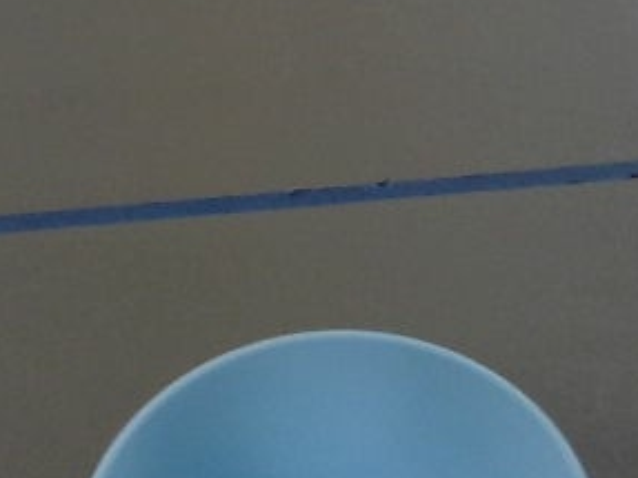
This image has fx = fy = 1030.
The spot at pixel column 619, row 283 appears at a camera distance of 31 centimetres.
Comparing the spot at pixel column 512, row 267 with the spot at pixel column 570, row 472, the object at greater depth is the spot at pixel column 512, row 267.
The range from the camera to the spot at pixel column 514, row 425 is 17 centimetres.
